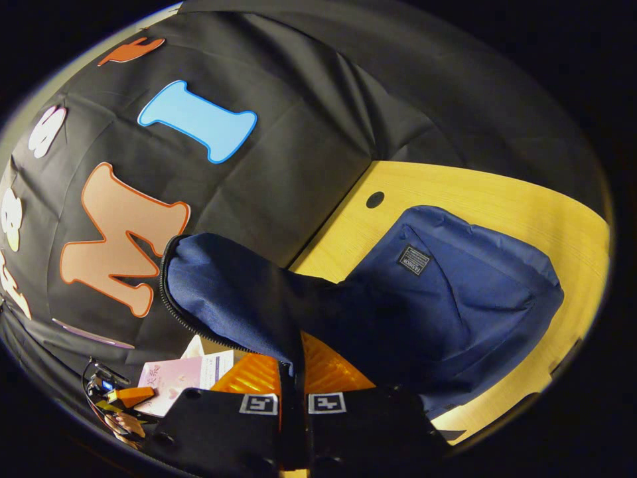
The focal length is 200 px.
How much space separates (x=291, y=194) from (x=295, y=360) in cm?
36.5

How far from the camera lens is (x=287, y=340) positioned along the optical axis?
10.2 cm

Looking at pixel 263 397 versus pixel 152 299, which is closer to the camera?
pixel 263 397

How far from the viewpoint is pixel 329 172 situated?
42.3 cm

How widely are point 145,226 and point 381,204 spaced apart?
47.0 centimetres

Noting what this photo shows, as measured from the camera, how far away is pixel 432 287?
0.661 ft

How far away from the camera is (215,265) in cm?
10.7

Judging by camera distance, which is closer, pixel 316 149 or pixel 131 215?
pixel 131 215

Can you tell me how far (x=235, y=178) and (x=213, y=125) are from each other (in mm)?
135

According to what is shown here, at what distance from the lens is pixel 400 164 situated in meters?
0.406

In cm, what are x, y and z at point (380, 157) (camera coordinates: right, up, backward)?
(16.9, 24.5, -46.5)

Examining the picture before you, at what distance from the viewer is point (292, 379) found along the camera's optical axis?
7.8 cm

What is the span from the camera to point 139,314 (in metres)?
0.308

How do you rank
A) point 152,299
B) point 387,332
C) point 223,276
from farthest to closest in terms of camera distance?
point 152,299, point 387,332, point 223,276

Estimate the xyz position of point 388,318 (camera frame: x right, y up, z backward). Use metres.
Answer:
(0.087, -0.105, -0.211)

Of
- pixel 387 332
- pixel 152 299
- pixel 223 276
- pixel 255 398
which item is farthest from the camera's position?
pixel 152 299

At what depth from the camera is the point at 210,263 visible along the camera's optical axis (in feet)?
0.349

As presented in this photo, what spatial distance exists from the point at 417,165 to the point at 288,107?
0.968 feet

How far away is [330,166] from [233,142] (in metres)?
0.213

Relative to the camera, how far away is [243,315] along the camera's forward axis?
0.313 ft

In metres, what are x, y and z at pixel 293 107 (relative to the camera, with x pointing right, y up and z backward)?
(-0.036, 0.300, -0.309)

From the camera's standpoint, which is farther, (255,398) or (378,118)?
(378,118)

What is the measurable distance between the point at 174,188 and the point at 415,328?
442mm
